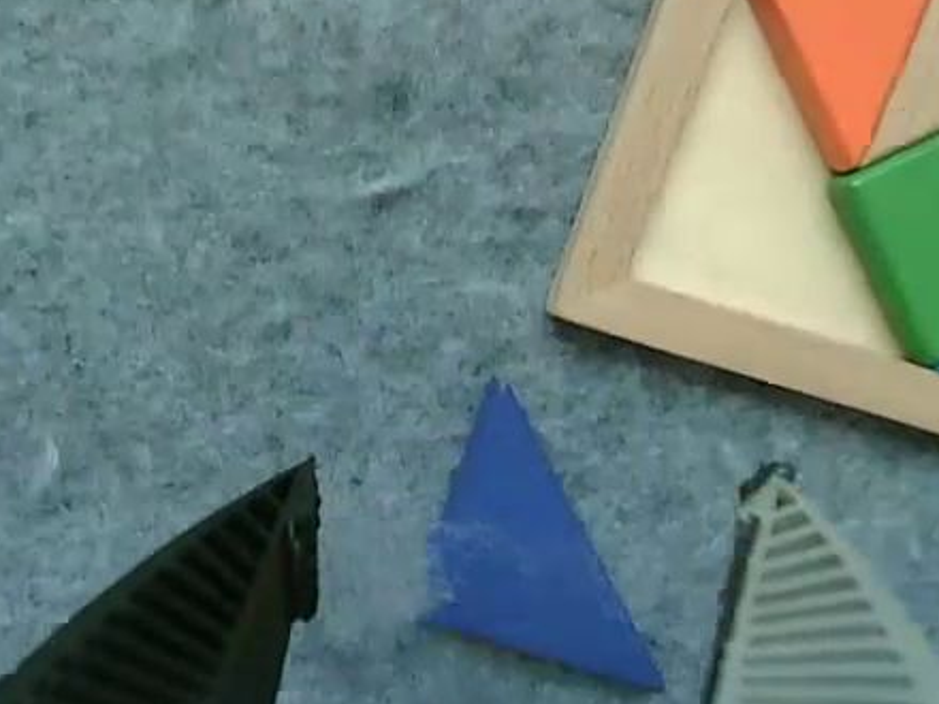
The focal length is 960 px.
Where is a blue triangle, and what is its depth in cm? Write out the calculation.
Pixel: (532, 572)
Edges: (429, 612), (586, 530)
Size in the image = √((586 − 429)² + (612 − 530)²) = 177 px
Actual size ≈ 3.2 cm
Depth = focal length × actual size ÷ size in the image = 960 × 3.2 ÷ 177 = 17.4 cm
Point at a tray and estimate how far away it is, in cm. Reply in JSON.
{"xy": [630, 244], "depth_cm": 15.9}
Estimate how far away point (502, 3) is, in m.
0.161
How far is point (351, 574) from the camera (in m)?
0.180
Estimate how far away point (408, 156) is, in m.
0.166
